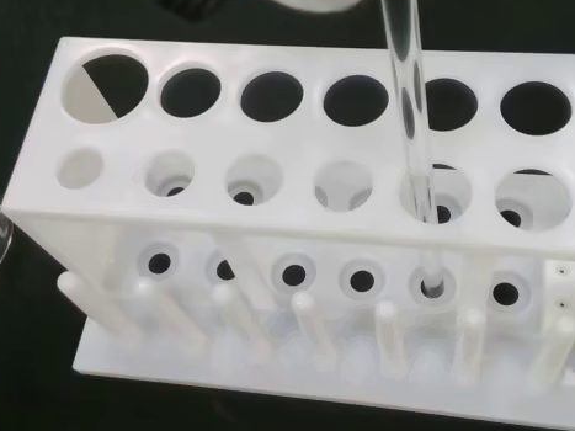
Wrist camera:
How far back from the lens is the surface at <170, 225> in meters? 0.238 m
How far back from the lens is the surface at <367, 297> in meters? 0.302 m
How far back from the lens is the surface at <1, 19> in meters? 0.407 m
